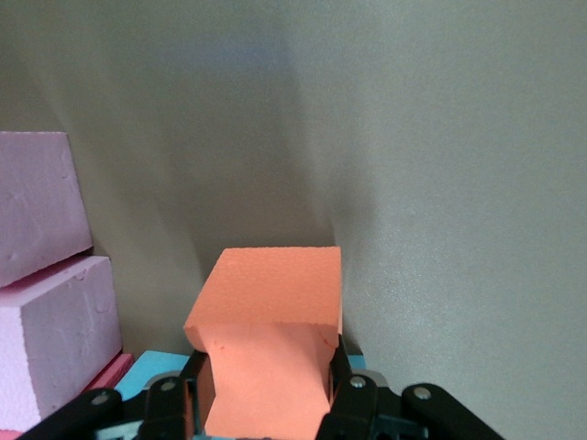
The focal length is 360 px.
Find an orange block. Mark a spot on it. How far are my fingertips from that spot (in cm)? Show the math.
Where the fingertips would meet: at (272, 350), depth: about 16.4 cm
Orange block: at (263, 318), depth: about 12.4 cm
Forward = object depth - fingertip depth = 12.4 - 16.4 = -4.0 cm
Right of the fingertips: about 0.0 cm
Down from the fingertips: about -2.6 cm
Distance = sqrt(forward^2 + right^2 + down^2) = sqrt((-4.0)^2 + 0.0^2 + (-2.6)^2) = 4.8 cm
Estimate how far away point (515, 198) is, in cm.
17.1
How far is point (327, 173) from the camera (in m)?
0.176
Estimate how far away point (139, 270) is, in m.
0.199
